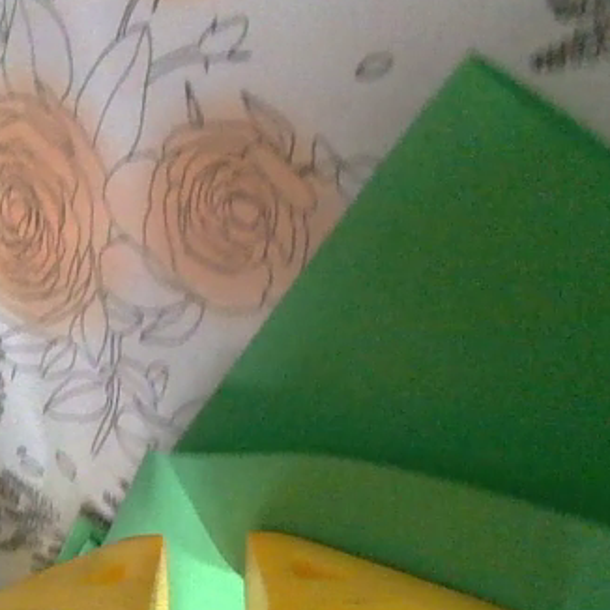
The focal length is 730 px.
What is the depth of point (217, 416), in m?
0.101
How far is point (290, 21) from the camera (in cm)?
8.6
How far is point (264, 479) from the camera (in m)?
0.084
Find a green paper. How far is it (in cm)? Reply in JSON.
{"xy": [515, 322], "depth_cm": 6.9}
